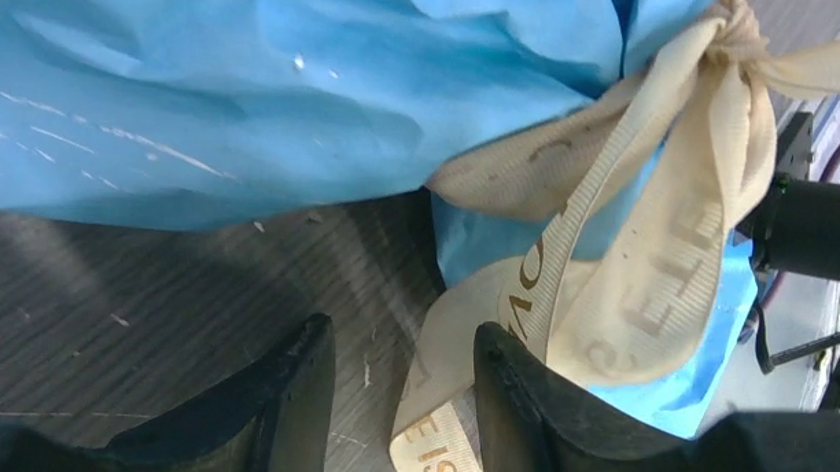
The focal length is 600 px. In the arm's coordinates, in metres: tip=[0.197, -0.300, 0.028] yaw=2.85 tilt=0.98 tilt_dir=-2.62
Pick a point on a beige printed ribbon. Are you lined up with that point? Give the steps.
Beige printed ribbon: at (652, 281)
Spot straight below the gripper: (358, 314)
Gap right in the image ≈ 0.016 m
Gap up in the image ≈ 0.019 m
Image right, in the arm's axes = (cos(yaw), sin(yaw)) = (cos(2.85), sin(2.85)) = (-0.958, 0.287)
Image up, in the arm's axes = (-sin(yaw), cos(yaw)) = (-0.287, -0.958)
Move = gap right × image right + gap up × image up = 0.016 × (-0.958, 0.287) + 0.019 × (-0.287, -0.958) = (-0.021, -0.014) m
Target = tip + move = (0.197, -0.300) + (-0.021, -0.014) = (0.176, -0.314) m
Distance to move = √((-0.021)² + (-0.014)²) = 0.025 m
Lined up (within 0.02 m)? 0.025 ≥ 0.02, so no
